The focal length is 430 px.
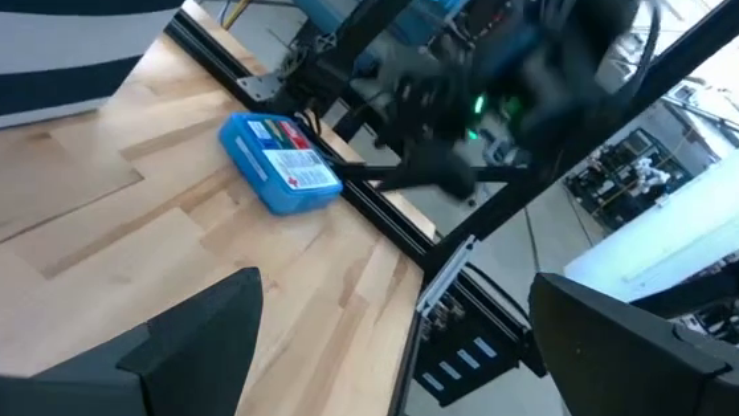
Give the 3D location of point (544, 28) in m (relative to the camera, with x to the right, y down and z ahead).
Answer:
(0.141, -0.144, 0.348)

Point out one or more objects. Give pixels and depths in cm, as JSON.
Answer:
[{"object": "flat blue-and-red packet", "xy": [281, 163], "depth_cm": 58.5}]

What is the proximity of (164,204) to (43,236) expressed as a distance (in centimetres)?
12.5

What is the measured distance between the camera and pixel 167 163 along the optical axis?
1.636 feet

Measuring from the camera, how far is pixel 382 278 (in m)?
0.653

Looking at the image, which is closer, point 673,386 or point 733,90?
point 673,386

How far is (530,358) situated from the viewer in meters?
0.759

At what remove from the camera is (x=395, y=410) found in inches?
19.38

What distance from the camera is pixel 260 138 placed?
0.591 m

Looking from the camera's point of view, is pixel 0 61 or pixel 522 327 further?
pixel 522 327

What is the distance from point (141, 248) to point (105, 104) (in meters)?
0.208

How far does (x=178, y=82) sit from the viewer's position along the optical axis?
2.050 feet

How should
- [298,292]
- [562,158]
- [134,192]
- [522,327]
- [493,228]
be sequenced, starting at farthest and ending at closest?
[522,327], [493,228], [562,158], [298,292], [134,192]

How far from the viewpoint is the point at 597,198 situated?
4.809 m

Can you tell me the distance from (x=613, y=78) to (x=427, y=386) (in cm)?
66.8

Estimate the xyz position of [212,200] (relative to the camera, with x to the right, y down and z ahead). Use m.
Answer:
(-0.190, -0.009, 0.511)

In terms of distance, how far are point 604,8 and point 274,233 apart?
420mm

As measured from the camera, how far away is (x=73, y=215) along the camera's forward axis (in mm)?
374
